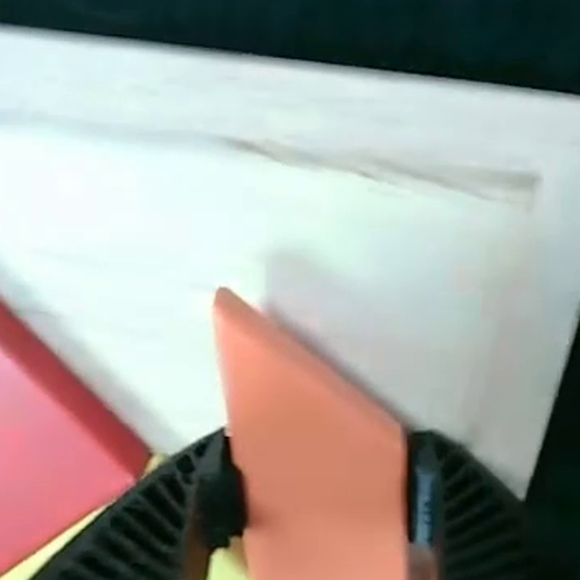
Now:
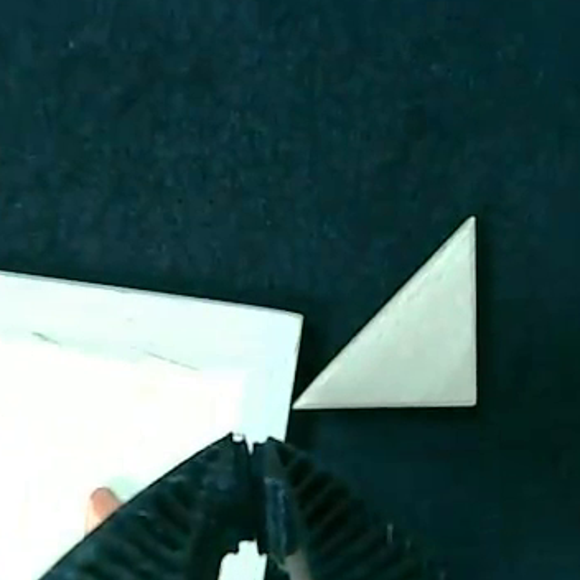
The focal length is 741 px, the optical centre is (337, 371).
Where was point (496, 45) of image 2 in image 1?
out of view
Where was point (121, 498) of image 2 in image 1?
[421, 385]
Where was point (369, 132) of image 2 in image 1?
out of view
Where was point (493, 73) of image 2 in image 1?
out of view
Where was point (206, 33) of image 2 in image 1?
out of view
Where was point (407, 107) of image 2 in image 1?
out of view
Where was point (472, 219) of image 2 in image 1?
out of view
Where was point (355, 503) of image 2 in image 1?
on the gripper
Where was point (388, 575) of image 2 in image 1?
on the gripper
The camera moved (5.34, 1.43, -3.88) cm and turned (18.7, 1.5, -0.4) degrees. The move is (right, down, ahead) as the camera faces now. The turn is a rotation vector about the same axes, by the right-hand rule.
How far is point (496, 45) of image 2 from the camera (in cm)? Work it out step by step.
In image 1: out of view, so can't triangulate
Estimated depth ≈ 14.0 cm
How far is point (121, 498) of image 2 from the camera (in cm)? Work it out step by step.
In image 1: (421, 385)
Lens distortion: small
With the camera's turn undone = (421, 385) rotated by (-18.7, -1.5, 0.4) degrees = (405, 638)
Shift in x = 405 − 121 = 284 px
Pixels from centre = 405 − 337 = 68 px
Depth = (focal length × move right − pixels from centre × move ahead) ÷ shift = (741 × 5.34 − 68 × (-3.88)) ÷ 284 = (3956.94 − (-263.84)) ÷ 284 = 4220.78 ÷ 284 = 14.9 cm
